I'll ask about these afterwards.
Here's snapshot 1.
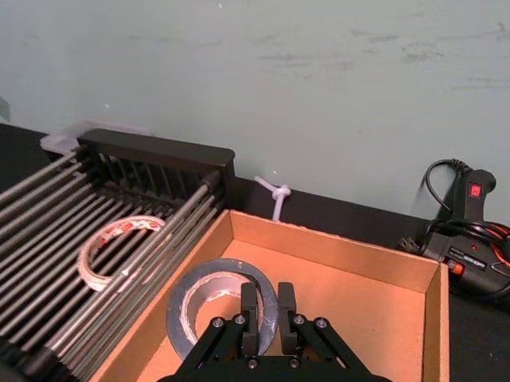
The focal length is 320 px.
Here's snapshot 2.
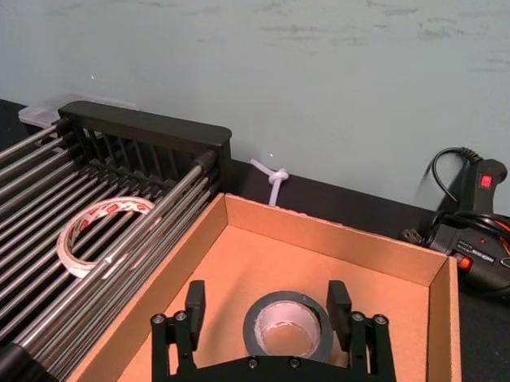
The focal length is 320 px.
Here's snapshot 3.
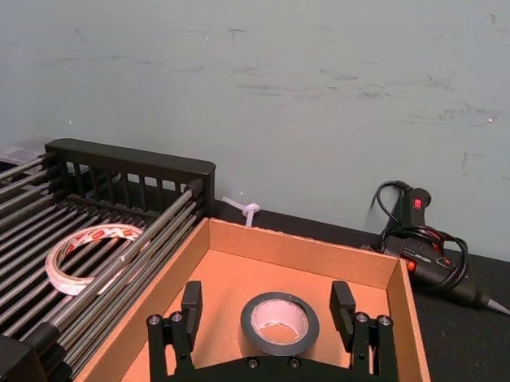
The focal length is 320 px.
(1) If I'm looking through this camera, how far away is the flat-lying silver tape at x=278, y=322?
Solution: 26.6 cm
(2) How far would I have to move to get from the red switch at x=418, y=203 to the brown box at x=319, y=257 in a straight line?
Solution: 12.5 cm
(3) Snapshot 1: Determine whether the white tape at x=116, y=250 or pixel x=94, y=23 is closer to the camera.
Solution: The white tape at x=116, y=250
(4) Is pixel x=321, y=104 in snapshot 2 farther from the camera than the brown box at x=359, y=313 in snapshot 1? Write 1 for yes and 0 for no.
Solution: 1
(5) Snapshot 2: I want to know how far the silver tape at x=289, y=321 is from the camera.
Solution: 23.7 cm
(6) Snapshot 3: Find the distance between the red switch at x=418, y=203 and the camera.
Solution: 34.0 cm
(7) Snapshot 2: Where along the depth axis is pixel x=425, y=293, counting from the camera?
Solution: 25.3 cm
